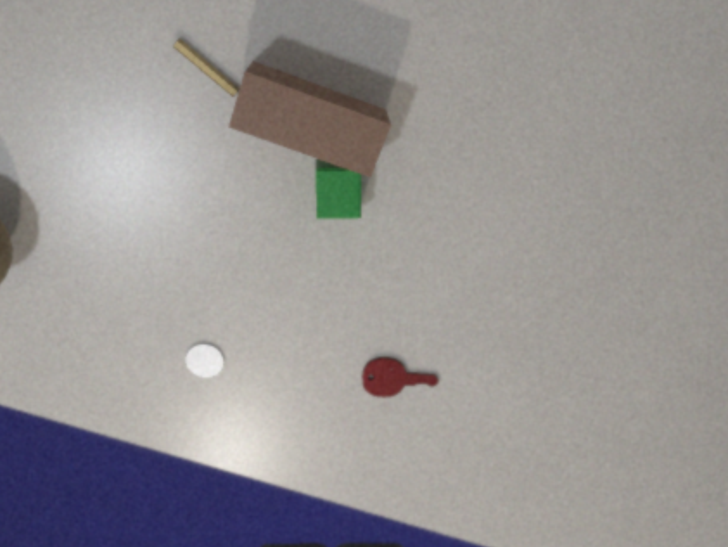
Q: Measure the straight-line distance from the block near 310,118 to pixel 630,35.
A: 0.171 meters.
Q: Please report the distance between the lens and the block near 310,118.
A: 0.355 meters.
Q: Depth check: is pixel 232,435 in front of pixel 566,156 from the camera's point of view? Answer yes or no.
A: No.
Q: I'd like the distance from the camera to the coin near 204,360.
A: 0.446 meters.
